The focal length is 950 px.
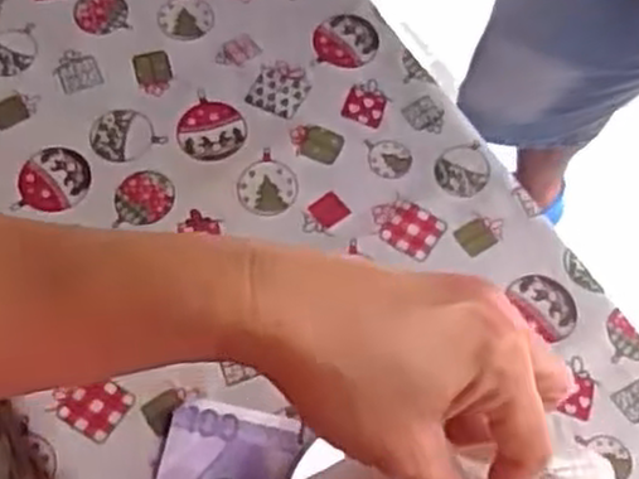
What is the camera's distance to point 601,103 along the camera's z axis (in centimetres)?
101.0

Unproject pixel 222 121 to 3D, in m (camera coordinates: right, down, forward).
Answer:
(-0.060, -0.072, 0.585)

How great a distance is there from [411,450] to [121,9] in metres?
0.41

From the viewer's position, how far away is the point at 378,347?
300mm

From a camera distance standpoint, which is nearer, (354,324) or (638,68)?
(354,324)

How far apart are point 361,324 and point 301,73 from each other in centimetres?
32.9

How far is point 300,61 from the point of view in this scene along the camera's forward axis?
605 mm

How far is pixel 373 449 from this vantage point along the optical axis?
305 millimetres

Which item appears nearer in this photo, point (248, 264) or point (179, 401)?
point (248, 264)

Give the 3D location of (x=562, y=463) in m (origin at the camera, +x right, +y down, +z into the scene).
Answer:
(0.092, 0.085, 0.360)

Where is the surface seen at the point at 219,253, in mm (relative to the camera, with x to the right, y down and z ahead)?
(-32, 5, 304)

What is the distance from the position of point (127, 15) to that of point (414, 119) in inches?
7.75

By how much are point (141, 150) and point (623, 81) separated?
56.8cm

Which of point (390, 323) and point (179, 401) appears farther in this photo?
point (179, 401)

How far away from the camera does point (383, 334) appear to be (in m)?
0.30

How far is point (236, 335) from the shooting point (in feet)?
0.97

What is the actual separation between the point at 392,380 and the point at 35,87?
375 mm

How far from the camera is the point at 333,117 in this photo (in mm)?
592

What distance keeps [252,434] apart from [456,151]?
21.2 cm

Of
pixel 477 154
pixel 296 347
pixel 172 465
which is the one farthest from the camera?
pixel 477 154

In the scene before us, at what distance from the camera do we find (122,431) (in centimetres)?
49.6

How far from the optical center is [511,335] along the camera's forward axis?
308mm

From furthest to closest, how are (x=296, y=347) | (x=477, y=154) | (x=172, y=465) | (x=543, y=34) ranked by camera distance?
(x=543, y=34)
(x=477, y=154)
(x=172, y=465)
(x=296, y=347)
